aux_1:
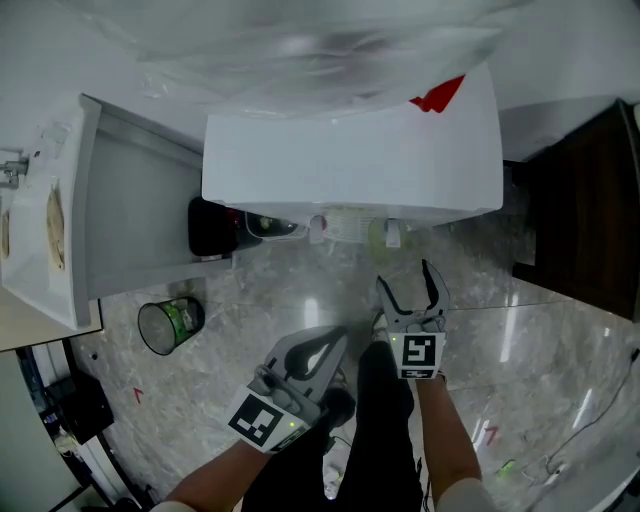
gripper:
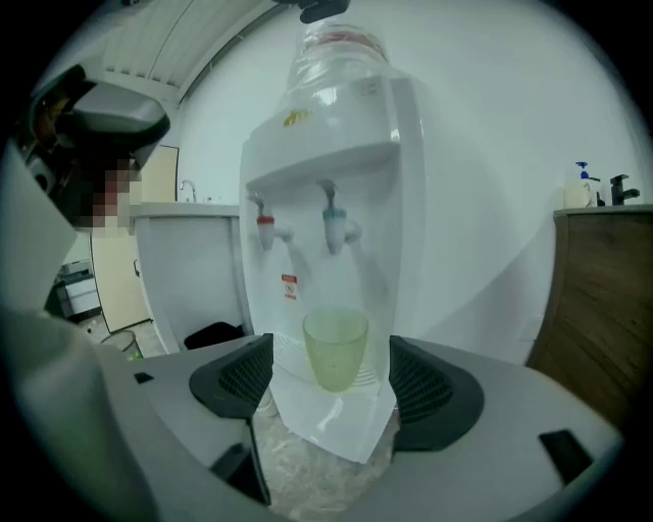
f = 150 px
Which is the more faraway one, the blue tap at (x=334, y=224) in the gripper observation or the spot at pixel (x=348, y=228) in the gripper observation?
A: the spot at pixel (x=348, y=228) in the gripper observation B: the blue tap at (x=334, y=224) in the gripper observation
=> A
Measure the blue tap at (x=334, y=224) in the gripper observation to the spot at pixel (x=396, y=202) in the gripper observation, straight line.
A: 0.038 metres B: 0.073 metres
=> B
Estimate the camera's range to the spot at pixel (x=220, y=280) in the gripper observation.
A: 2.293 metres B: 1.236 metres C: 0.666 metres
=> C
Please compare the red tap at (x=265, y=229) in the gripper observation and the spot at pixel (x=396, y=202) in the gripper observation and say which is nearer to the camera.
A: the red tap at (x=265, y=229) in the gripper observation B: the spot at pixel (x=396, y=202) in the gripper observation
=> B
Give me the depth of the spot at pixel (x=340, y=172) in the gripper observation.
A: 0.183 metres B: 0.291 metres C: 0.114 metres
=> A
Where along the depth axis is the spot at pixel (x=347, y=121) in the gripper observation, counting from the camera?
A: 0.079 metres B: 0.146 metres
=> B
